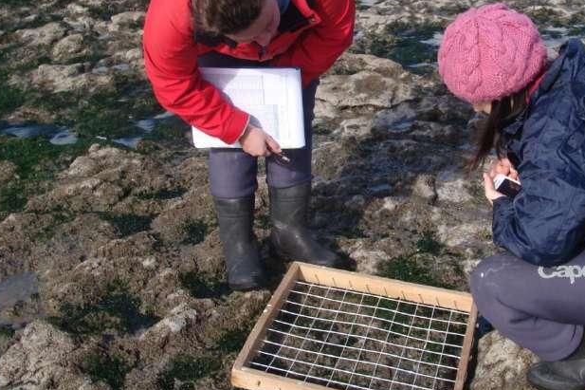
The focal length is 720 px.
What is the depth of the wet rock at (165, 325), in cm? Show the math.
Endpoints: (143, 340), (189, 304)
Real size ≈ 27.9 cm
Apparent size = sqrt((189 - 143)^2 + (340 - 304)^2) = 58 px
Depth = focal length * real size / apparent size = 720 * 27.9 / 58 = 346.3 cm
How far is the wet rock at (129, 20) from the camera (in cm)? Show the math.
Endpoints: (110, 20), (143, 19)
Real size ≈ 33.4 cm
Apparent size = sqrt((143 - 110)^2 + (20 - 19)^2) = 33 px
Depth = focal length * real size / apparent size = 720 * 33.4 / 33 = 728.7 cm
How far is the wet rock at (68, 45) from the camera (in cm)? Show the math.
Endpoints: (51, 54), (84, 40)
Real size ≈ 33.0 cm
Apparent size = sqrt((84 - 51)^2 + (54 - 40)^2) = 36 px
Depth = focal length * real size / apparent size = 720 * 33.0 / 36 = 660.0 cm
